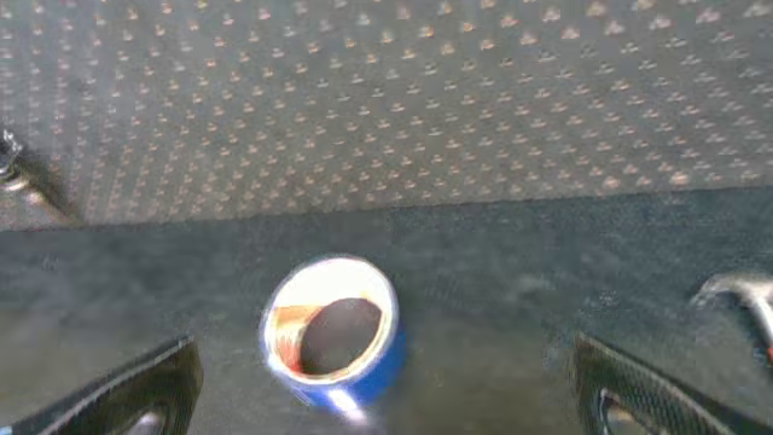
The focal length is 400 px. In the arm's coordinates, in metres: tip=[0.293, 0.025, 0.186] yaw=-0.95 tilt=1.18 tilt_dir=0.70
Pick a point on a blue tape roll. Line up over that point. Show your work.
Blue tape roll: at (333, 278)
Where the gripper would land: below the image
Error right in the image ≈ -0.069 m
Error up in the image ≈ 0.112 m
Image right, in the arm's axes = (cos(yaw), sin(yaw)) = (cos(-0.95), sin(-0.95)) = (0.582, -0.813)
Image up, in the arm's axes = (-sin(yaw), cos(yaw)) = (0.813, 0.582)
Move = error right × image right + error up × image up = -0.069 × (0.582, -0.813) + 0.112 × (0.813, 0.582) = (0.051, 0.121) m
Goal = tip + move = (0.293, 0.025) + (0.051, 0.121) = (0.344, 0.146) m
Length of the move = √(0.051² + 0.121²) = 0.131 m
Lined up before the move (within 0.02 m)? 0.131 ≥ 0.02, so no
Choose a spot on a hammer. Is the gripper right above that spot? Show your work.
Hammer: at (750, 284)
Where the gripper would land: below the image
Error right in the image ≈ 0.206 m
Error up in the image ≈ 0.095 m
Image right, in the arm's axes = (cos(yaw), sin(yaw)) = (cos(-0.95), sin(-0.95)) = (0.582, -0.813)
Image up, in the arm's axes = (-sin(yaw), cos(yaw)) = (0.813, 0.582)
Move = error right × image right + error up × image up = 0.206 × (0.582, -0.813) + 0.095 × (0.813, 0.582) = (0.197, -0.112) m
Goal = tip + move = (0.293, 0.025) + (0.197, -0.112) = (0.490, -0.087) m
Length of the move = √(0.197² + (-0.112)²) = 0.227 m
Lined up (within 0.02 m)? 0.227 ≥ 0.02, so no
